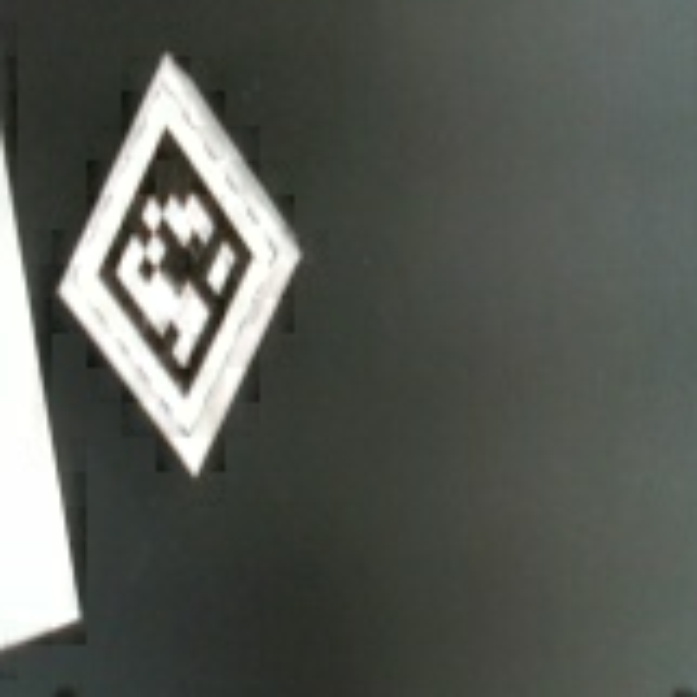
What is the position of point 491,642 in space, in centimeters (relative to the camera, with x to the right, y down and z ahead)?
(3.5, 4.1, 16.8)

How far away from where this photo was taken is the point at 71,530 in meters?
0.155

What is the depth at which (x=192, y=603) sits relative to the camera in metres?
0.160

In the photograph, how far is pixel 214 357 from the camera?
124mm

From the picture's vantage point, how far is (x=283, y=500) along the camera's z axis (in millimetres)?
160

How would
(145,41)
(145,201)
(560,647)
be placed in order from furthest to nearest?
1. (560,647)
2. (145,41)
3. (145,201)

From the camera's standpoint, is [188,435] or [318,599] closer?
[188,435]

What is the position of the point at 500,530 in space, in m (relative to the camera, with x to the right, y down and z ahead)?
(0.037, 0.025, 0.166)

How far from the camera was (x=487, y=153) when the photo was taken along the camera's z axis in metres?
0.158

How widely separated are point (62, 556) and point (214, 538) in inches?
1.35

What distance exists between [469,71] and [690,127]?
53 millimetres

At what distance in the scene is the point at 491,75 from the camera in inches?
6.18

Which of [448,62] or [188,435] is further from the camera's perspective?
[448,62]

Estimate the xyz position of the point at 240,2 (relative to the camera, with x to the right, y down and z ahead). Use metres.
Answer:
(-0.024, -0.042, 0.150)

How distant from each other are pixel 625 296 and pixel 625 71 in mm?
29

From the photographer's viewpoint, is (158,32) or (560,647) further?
(560,647)

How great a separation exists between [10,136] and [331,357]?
74mm

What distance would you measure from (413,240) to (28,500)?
0.094 metres

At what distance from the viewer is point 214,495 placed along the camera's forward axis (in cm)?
15.8

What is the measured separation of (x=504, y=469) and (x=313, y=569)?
1.88 inches

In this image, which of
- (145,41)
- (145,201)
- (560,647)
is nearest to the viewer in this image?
(145,201)

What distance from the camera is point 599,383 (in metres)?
0.165

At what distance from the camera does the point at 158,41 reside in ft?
0.488
